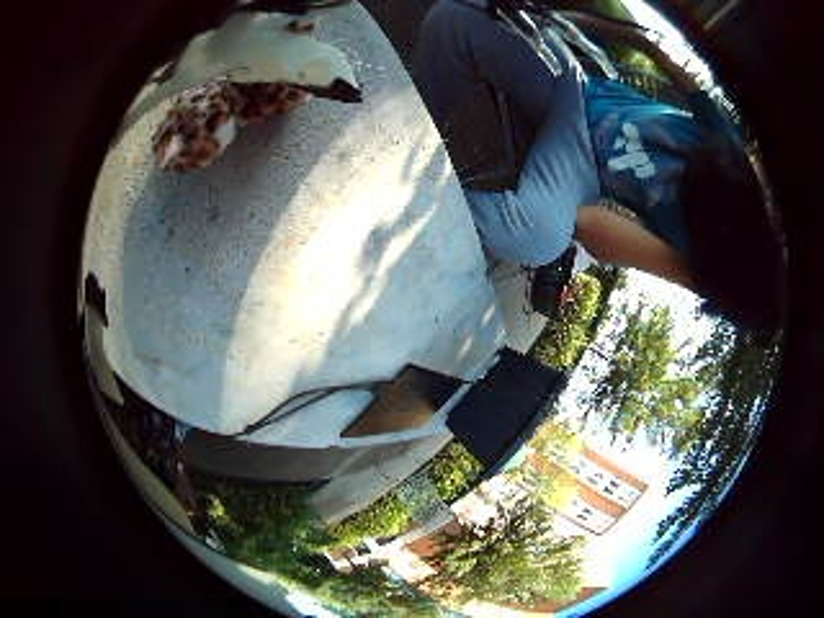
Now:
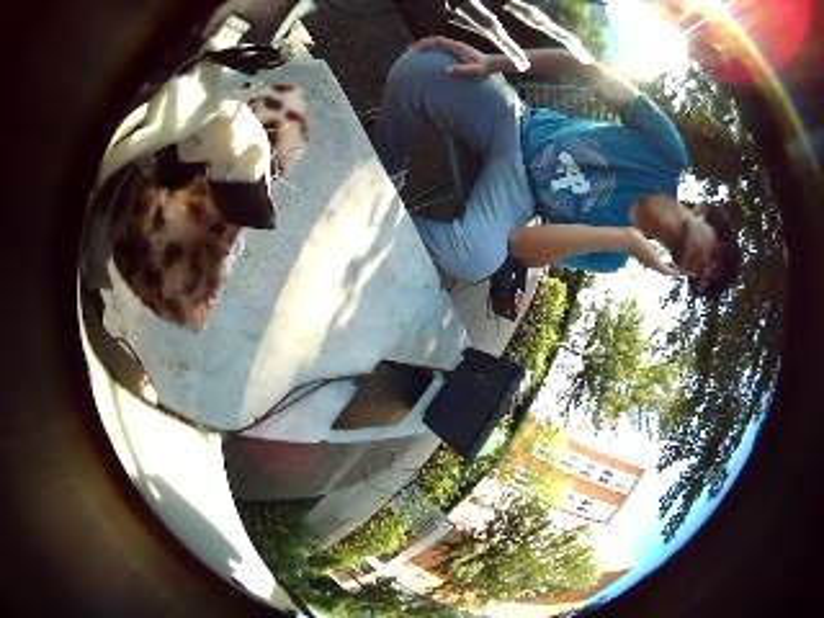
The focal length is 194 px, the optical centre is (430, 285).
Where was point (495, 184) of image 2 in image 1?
[557, 151]
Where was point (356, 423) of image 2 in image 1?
[371, 428]
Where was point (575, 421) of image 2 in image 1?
[592, 426]
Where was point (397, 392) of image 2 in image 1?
[421, 396]
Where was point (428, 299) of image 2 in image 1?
[470, 290]
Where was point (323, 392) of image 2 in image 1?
[331, 400]
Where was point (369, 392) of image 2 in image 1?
[388, 398]
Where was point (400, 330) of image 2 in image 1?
[433, 328]
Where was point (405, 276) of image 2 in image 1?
[446, 257]
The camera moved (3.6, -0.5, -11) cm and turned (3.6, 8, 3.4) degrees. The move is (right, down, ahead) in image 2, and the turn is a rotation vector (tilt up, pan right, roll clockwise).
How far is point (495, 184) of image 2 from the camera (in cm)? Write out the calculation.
Match in image 1: (557, 151)
Lens distortion: too large to triangulate
Depth by eye ≈ 50.0 cm
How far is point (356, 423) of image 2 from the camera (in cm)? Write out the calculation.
Match in image 1: (371, 428)
Lens distortion: too large to triangulate
Depth by eye ≈ 46.0 cm
